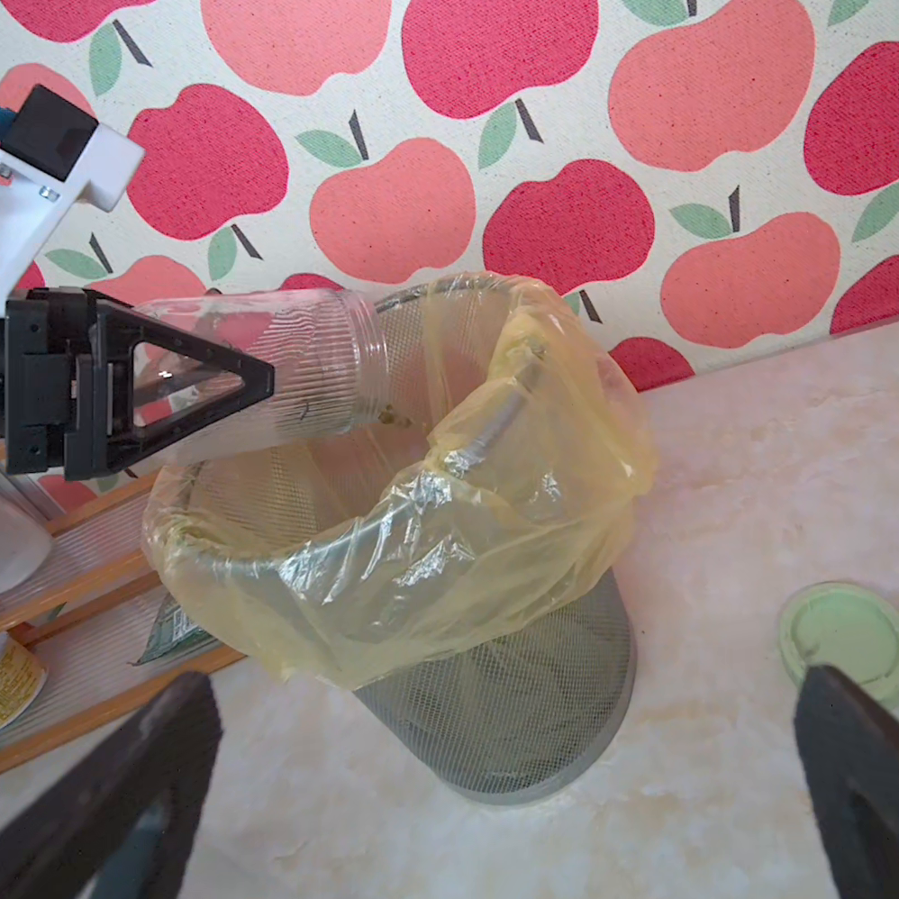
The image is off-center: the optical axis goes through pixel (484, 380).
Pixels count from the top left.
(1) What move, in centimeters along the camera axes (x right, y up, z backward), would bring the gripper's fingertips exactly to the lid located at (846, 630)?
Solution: (23.4, -11.9, -31.3)
